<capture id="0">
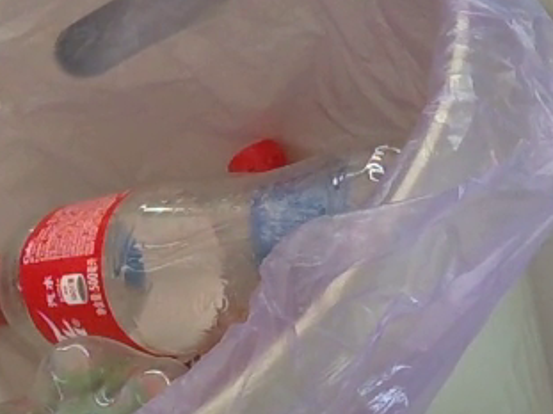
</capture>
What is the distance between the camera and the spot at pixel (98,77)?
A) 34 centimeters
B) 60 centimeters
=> A
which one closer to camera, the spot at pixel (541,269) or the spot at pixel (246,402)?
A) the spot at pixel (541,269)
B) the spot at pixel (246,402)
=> B
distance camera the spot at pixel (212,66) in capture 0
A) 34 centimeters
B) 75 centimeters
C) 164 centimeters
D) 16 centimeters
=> A
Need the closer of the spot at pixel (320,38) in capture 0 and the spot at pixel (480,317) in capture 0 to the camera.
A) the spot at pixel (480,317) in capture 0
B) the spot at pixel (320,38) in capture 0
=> A
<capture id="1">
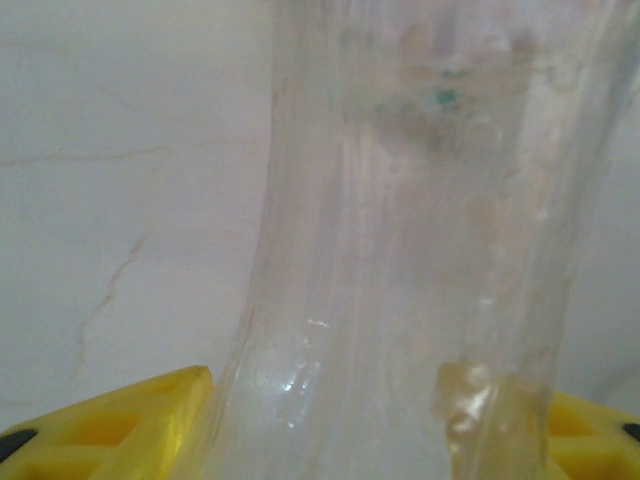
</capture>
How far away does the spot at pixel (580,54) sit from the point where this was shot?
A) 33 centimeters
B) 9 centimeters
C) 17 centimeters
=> A
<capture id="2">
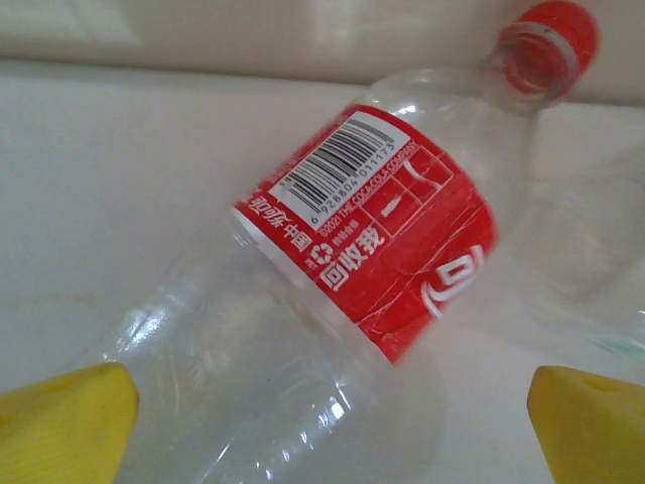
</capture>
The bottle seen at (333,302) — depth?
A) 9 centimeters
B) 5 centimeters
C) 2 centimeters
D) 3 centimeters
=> A
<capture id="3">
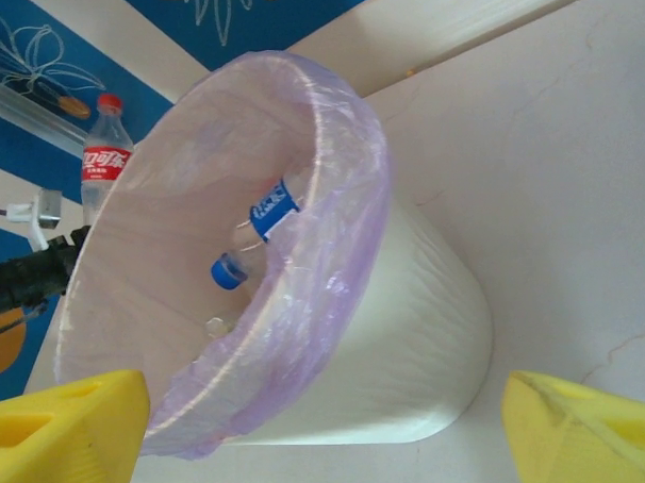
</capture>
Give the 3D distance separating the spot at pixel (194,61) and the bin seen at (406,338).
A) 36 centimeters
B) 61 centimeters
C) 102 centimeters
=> B
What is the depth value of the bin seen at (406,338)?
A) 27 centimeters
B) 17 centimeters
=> A
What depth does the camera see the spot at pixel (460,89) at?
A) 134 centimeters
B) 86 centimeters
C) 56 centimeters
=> C
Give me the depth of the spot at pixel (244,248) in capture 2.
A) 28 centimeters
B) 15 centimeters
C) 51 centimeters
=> B
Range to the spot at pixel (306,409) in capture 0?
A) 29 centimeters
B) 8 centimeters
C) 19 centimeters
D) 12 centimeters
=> D
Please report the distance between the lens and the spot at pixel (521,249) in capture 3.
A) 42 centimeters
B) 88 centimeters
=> A
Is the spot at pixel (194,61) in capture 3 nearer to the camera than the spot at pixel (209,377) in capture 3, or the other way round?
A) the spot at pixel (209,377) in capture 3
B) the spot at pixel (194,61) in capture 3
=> A
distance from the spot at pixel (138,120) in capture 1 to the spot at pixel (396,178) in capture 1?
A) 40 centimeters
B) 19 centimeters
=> B
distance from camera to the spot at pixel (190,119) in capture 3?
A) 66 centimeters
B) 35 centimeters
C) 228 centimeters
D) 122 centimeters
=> B
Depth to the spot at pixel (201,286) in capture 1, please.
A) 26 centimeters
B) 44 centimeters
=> A
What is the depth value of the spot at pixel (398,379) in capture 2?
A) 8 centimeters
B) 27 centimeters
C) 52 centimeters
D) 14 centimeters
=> D
